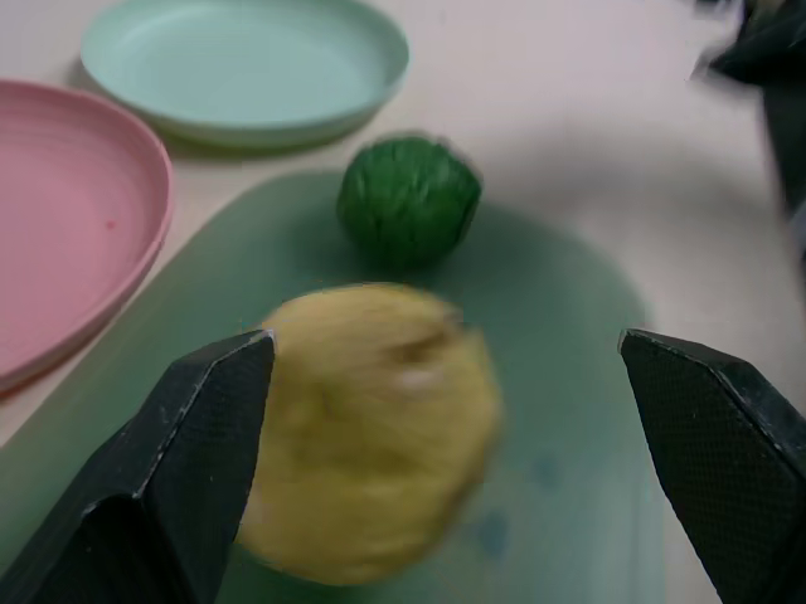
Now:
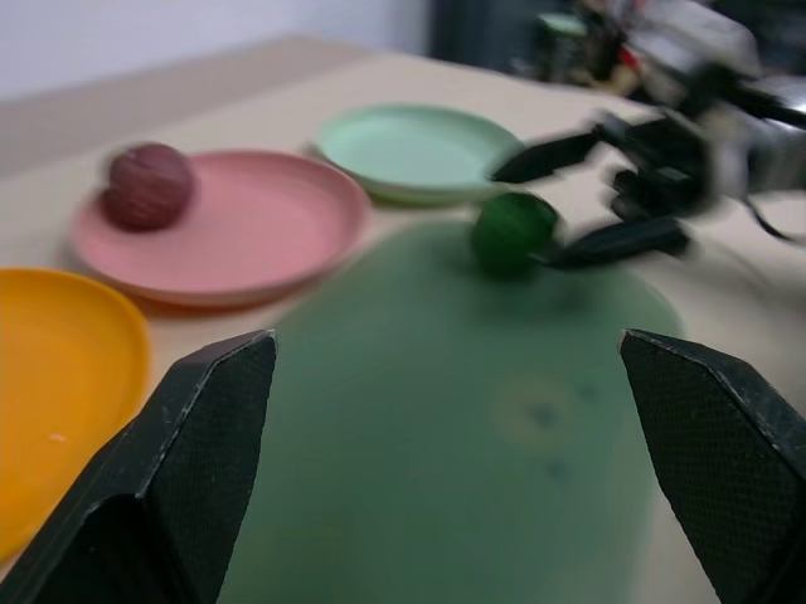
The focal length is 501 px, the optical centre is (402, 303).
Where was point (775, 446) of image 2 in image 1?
on the gripper
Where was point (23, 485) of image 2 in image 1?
out of view
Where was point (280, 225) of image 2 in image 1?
[32, 219]
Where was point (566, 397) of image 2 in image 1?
[514, 470]
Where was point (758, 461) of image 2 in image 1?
on the gripper
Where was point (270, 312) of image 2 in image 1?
[22, 408]
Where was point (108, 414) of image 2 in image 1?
out of view
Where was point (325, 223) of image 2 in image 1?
[111, 203]
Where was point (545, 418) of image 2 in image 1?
[491, 519]
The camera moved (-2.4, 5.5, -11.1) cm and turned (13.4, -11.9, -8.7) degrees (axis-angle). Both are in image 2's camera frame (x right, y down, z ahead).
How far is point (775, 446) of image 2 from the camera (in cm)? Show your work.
Same point in image 1: it moves with the camera, so can't triangulate
Depth ≈ 6.1 cm
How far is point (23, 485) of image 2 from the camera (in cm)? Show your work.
Same point in image 1: out of view, so can't triangulate
Depth ≈ 20.0 cm
